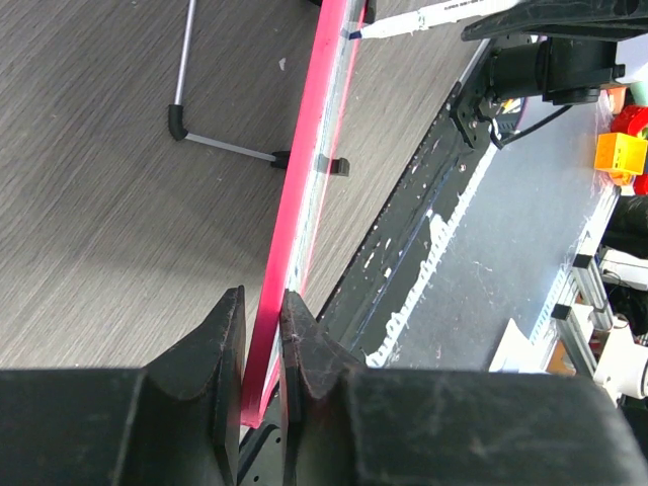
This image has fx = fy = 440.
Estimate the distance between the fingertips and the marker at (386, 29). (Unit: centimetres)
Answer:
14.6 centimetres
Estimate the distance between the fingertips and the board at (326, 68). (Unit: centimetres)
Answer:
7.6 centimetres
